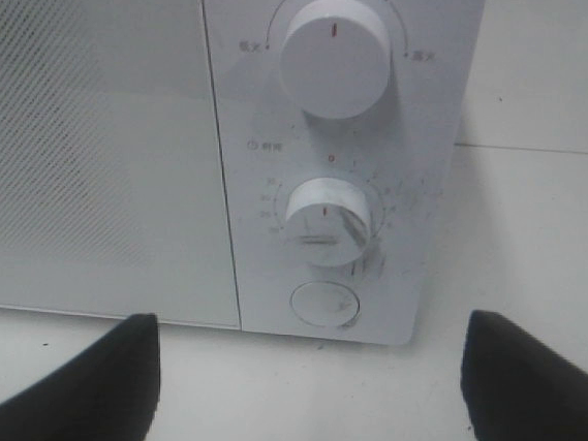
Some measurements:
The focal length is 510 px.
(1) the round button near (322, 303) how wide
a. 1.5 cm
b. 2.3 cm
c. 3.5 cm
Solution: c
